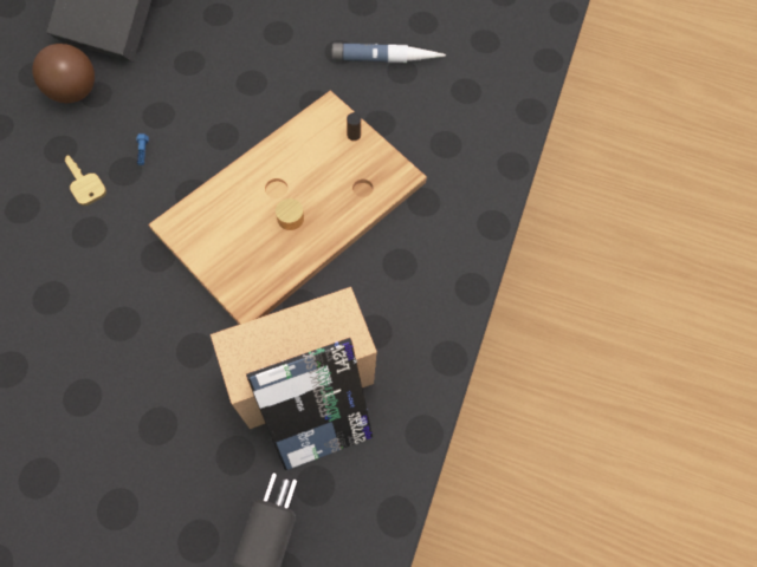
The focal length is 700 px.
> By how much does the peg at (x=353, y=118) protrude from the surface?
2.1 cm
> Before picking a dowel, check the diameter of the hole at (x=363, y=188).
1.5 cm
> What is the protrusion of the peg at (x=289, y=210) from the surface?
1.2 cm
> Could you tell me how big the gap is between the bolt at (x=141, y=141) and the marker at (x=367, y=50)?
15.7 cm
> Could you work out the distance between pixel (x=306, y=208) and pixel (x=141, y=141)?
13.8 cm
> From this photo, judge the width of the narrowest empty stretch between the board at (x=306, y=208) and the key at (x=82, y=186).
4.6 cm
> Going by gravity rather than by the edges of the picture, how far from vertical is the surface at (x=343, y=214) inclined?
90 deg
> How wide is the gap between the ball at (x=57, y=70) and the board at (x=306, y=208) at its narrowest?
11.7 cm
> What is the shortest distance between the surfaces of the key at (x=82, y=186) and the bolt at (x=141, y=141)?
2.9 cm
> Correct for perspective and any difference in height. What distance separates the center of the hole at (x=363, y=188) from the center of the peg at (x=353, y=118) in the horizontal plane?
4.7 cm
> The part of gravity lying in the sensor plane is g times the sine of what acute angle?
23 deg
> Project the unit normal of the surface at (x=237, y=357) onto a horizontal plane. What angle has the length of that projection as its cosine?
90 deg
